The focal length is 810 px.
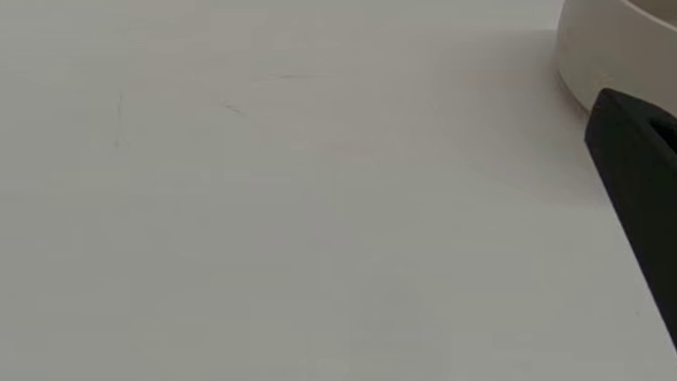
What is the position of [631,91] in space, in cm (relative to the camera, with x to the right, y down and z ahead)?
(10.4, -3.6, 30.9)

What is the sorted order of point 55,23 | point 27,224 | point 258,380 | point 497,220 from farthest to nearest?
1. point 55,23
2. point 497,220
3. point 27,224
4. point 258,380

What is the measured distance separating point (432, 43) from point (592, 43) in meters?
0.07

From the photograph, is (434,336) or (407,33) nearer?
(434,336)

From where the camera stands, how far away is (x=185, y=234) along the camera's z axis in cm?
26.5

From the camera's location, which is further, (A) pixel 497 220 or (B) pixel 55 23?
(B) pixel 55 23

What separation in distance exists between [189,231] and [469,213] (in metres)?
0.10

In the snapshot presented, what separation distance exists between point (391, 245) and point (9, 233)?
0.412 feet

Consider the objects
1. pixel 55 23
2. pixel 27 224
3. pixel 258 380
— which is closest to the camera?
pixel 258 380

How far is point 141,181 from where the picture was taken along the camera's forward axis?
28.0 centimetres

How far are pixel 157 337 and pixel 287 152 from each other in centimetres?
9.4

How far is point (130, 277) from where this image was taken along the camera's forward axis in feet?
0.81

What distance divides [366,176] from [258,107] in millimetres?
54

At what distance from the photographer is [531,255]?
28.1 cm

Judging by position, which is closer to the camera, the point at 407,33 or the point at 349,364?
the point at 349,364

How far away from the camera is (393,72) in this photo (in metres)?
0.35

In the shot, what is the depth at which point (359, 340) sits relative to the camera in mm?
245

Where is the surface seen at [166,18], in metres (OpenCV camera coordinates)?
(-0.078, -0.078, 0.357)

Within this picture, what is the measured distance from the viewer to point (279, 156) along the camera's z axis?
30.0 cm

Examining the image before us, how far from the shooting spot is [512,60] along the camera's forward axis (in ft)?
1.19

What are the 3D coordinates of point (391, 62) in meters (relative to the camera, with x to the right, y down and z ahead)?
(0.021, -0.055, 0.353)

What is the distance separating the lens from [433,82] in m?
0.35
